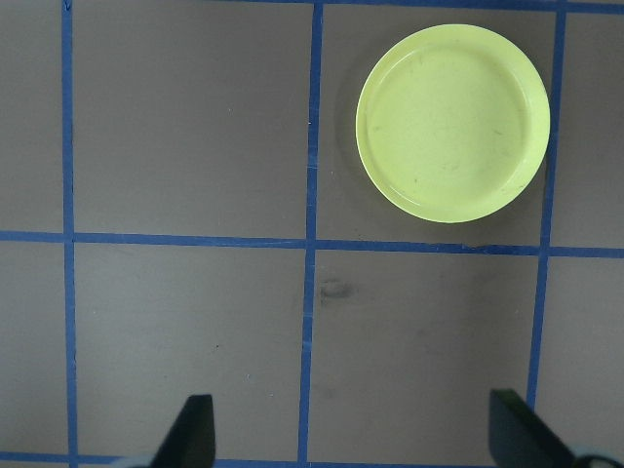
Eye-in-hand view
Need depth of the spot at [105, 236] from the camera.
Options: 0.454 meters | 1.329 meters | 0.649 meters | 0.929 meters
0.454 meters
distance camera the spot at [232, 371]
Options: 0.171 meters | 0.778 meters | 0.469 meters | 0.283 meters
0.469 meters
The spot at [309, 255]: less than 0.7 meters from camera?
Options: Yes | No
Yes
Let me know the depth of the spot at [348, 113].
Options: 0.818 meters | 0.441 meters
0.441 meters
